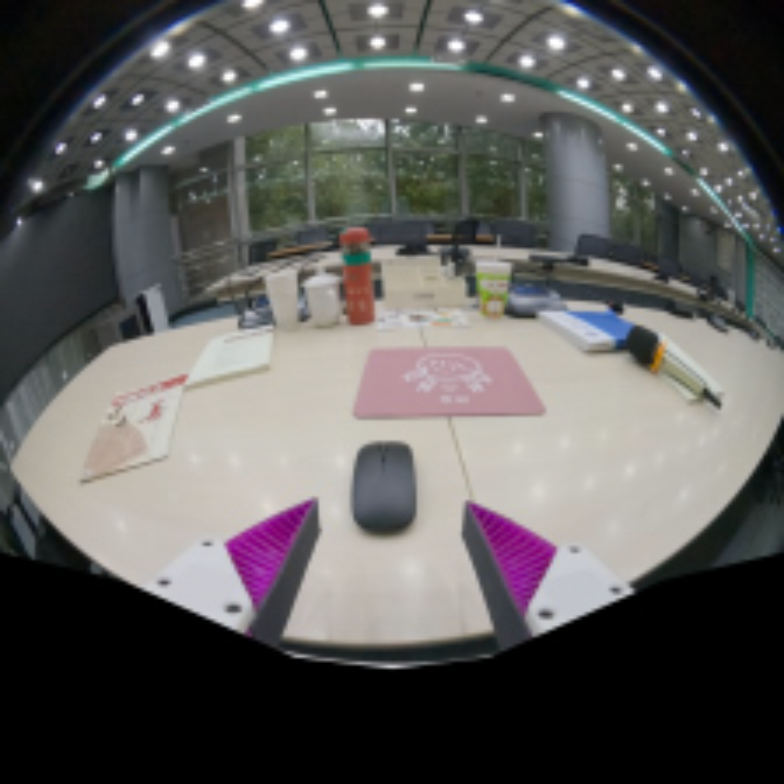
To fit around the dark mouse near x=386, y=484, the fingers should spread 5.3 cm.
The dark mouse near x=386, y=484 lies at roughly 26.1 cm from the camera.
